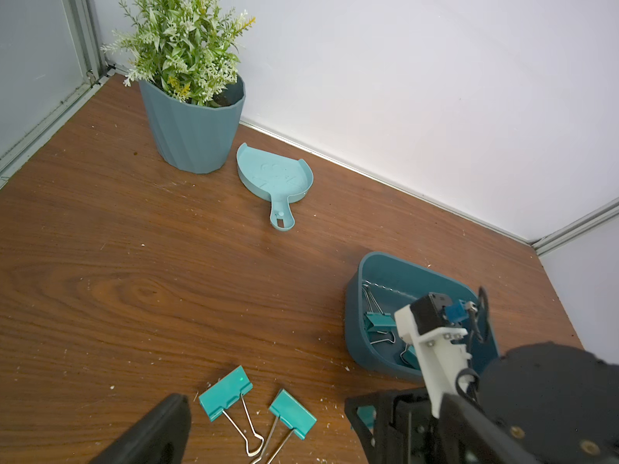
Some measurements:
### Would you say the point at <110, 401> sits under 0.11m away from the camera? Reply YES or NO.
NO

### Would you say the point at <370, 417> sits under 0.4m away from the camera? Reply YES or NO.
YES

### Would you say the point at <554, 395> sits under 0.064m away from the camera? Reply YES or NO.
NO

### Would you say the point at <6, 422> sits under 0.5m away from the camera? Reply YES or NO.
YES

